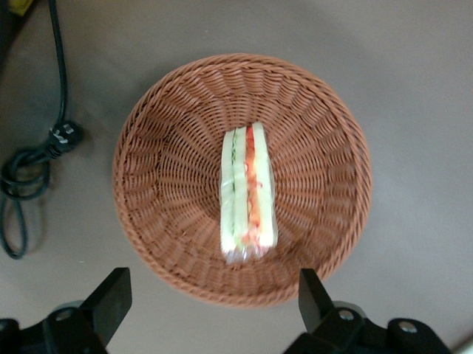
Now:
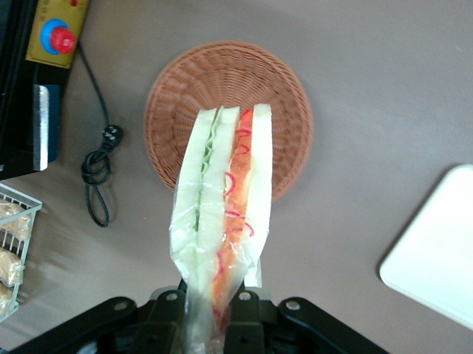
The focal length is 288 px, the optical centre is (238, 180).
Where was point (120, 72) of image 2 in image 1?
[104, 49]
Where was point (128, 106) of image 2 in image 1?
[102, 101]
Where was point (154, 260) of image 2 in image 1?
hidden
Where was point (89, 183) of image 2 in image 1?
[9, 194]
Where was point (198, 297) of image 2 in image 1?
moved
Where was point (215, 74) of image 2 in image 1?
[246, 100]
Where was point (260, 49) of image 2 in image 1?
[330, 90]
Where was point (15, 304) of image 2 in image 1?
out of view
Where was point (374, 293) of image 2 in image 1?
out of view
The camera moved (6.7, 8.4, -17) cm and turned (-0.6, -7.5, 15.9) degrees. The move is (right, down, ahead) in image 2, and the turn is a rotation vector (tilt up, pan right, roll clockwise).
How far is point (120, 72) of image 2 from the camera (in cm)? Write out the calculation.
Same point in image 1: (104, 49)
Lens distortion: small
Without the rotation = (104, 49) rotated by (0.6, 7.5, -15.9) degrees = (118, 88)
Parallax in y = 88 - 72 = 16 px
Pixels from centre = 88 - 180 = -92 px
Depth = (focal length · move down - pixels from centre · move ahead) / parallax = (288 · 8.4 - (-92) · (-17)) / 16 = (2419.2 - 1564) / 16 = 855.2 / 16 = 53.5 cm
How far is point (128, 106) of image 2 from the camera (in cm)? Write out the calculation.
Same point in image 1: (102, 101)
Lens distortion: small
Without the rotation = (102, 101) rotated by (0.6, 7.5, -15.9) degrees = (129, 135)
Parallax in y = 135 - 106 = 29 px
Pixels from centre = 135 - 180 = -45 px
Depth = (focal length · move down - pixels from centre · move ahead) / parallax = (288 · 8.4 - (-45) · (-17)) / 29 = (2419.2 - 765) / 29 = 1654.2 / 29 = 57.0 cm
